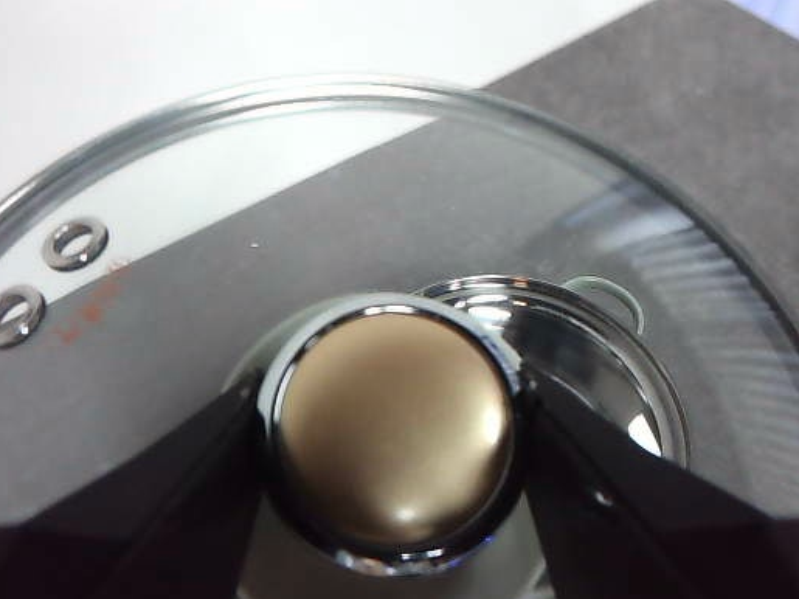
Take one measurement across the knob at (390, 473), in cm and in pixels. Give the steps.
Actual size ≈ 4.2 cm
Endpoints: (390, 294), (390, 576)
Size in pixels = 576 − 294 = 282 px
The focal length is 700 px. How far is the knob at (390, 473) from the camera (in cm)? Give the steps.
Distance from the camera = focal length × actual size ÷ size in pixels = 700 × 4.2 ÷ 282 = 10.4 cm
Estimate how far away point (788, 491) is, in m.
0.54
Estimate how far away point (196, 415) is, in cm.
10.8
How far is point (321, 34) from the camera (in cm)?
69.3
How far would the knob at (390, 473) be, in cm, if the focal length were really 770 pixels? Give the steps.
Distance from the camera = focal length × actual size ÷ size in pixels = 770 × 4.2 ÷ 282 = 11.5 cm
